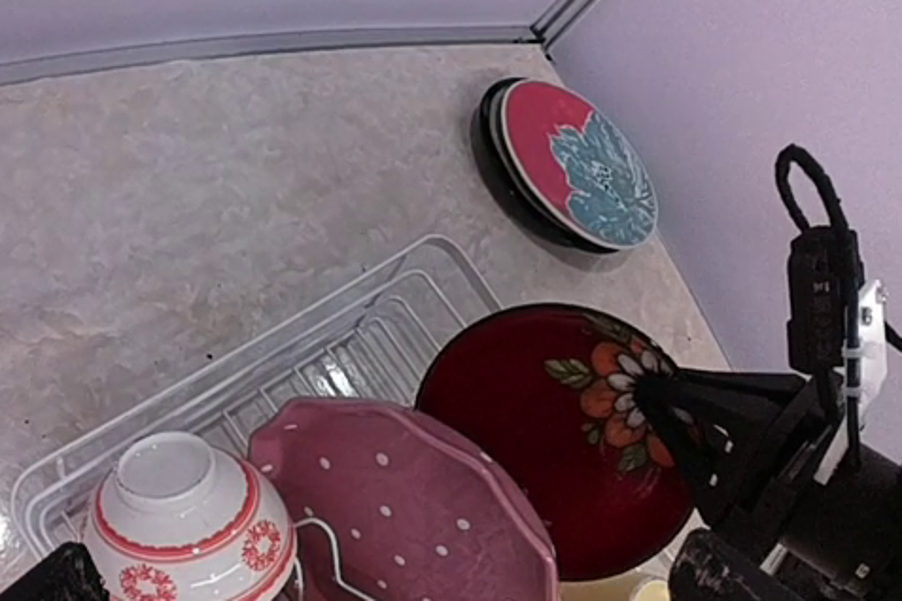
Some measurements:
Operator: If the hand sits mid-frame, which side of it, left or right, has less room to spare because of the red-white bowl @ 188,528?
Options: left | right
Robot: left
Operator: In a right-to-left scan of the image, is the red-white bowl @ 188,528 met before or after the midpoint?
Options: after | before
Robot: after
